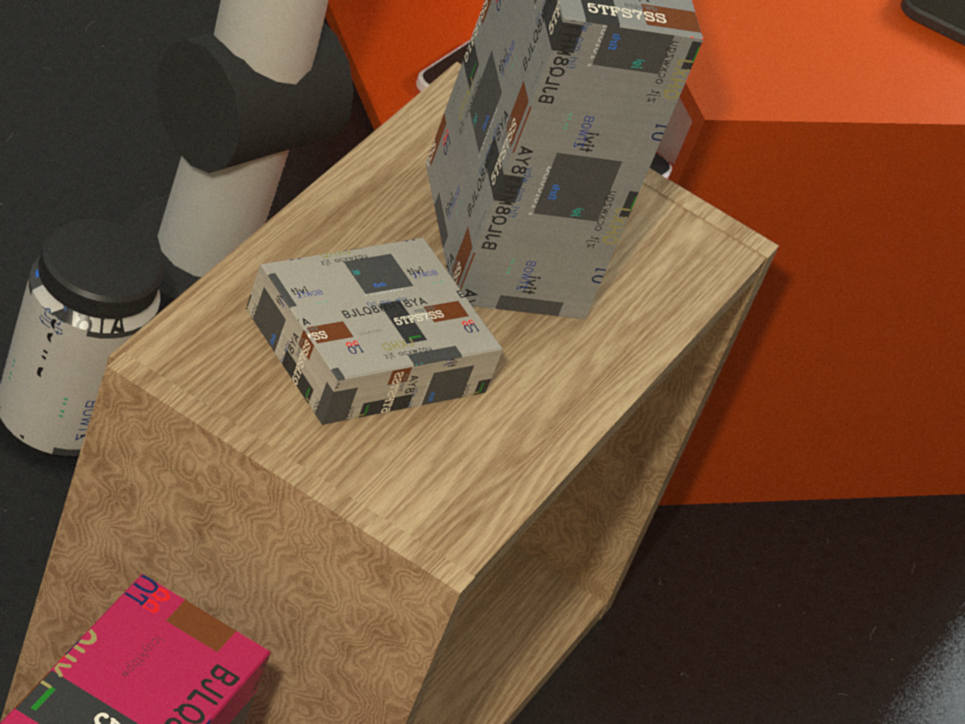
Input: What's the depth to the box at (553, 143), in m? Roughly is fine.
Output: 1.4
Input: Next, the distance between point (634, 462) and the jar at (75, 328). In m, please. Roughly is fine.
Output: 0.3
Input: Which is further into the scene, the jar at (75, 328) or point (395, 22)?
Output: point (395, 22)
